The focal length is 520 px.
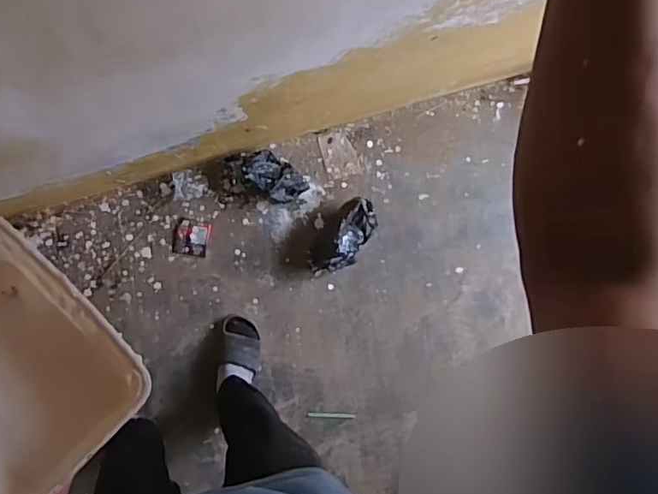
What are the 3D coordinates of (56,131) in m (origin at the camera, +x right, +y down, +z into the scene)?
(-0.422, -0.178, 0.758)

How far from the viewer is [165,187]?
1.298 m

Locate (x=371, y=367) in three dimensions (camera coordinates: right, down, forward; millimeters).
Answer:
(108, 319, 1414)

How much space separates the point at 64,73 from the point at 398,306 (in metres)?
1.046

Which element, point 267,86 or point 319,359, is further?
point 319,359

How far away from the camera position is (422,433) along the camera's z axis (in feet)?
4.663

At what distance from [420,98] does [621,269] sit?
1224 mm

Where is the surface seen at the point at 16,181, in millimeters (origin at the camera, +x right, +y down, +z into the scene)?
(-620, -130, 972)

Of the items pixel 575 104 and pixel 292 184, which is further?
pixel 292 184

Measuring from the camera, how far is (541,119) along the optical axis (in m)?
0.311

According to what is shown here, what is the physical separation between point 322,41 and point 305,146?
0.618 m

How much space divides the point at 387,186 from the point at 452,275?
30.1 cm

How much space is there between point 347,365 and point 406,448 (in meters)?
0.262

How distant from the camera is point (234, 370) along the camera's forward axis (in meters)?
1.266

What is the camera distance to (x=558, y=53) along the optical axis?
0.933 feet

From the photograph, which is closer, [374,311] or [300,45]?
[300,45]

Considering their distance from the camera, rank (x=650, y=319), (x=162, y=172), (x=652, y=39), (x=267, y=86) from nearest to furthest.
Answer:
(x=652, y=39)
(x=650, y=319)
(x=267, y=86)
(x=162, y=172)

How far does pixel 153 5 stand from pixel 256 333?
3.024 feet

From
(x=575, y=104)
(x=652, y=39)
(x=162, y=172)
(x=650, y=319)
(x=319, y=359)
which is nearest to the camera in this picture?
(x=652, y=39)

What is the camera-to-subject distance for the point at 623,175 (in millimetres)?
293

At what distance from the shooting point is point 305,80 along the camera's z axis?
3.054 feet

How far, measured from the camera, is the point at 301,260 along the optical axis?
1378 mm

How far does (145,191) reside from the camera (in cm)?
129.1
